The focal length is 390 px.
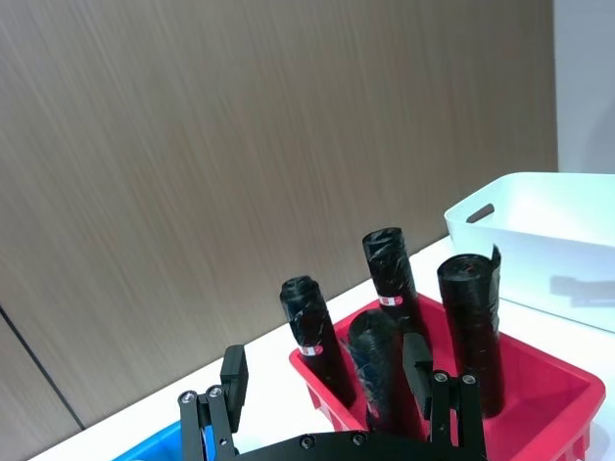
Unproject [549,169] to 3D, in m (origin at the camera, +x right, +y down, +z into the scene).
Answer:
(0.528, -0.132, 0.829)

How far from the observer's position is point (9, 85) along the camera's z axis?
40.9cm

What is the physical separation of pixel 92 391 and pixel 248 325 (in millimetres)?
223

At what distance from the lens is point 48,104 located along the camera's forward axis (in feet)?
1.402

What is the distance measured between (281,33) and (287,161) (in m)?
0.174

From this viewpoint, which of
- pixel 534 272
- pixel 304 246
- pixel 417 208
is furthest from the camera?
pixel 417 208

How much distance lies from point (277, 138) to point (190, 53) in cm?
15.6

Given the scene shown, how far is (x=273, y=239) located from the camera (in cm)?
58.3

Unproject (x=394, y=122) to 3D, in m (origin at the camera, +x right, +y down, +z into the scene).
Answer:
(0.142, -0.177, 0.630)

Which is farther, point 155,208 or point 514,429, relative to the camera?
point 155,208

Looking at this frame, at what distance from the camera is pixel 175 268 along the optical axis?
528 millimetres

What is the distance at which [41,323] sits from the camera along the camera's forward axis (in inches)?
18.48

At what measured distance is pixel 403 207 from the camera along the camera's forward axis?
0.679 metres

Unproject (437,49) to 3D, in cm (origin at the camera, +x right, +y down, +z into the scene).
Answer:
(21.6, -30.1, 63.2)

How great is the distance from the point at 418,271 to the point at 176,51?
492mm

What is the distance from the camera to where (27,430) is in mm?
488

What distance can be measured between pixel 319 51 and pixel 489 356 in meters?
0.447

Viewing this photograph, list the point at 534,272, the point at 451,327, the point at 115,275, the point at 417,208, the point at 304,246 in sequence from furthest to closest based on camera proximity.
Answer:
the point at 417,208, the point at 304,246, the point at 115,275, the point at 534,272, the point at 451,327

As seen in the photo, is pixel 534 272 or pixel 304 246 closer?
pixel 534 272

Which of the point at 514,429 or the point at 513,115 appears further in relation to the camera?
the point at 513,115

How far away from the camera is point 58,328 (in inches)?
18.84

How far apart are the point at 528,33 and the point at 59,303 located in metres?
0.887

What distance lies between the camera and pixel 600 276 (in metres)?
0.396
